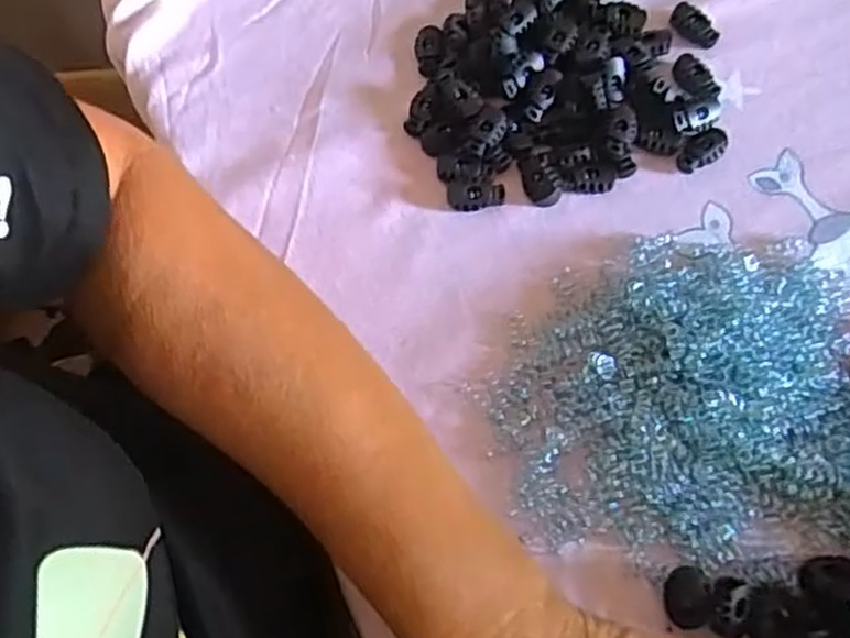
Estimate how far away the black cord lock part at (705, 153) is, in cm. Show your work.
Endpoints: (675, 162), (727, 137)
Real span ≈ 2.9 cm
Span in pixels = √((727 - 675)² + (162 - 137)²) = 58 px
Focal length ≈ 780 px
Distance = focal length · real span / span in pixels = 780 · 2.9 / 58 = 39.0 cm
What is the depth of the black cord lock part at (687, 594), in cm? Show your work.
Endpoints: (687, 566), (687, 629)
Real span ≈ 2.5 cm
Span in pixels = 629 - 566 = 63 px
Distance = focal length · real span / span in pixels = 780 · 2.5 / 63 = 31.0 cm
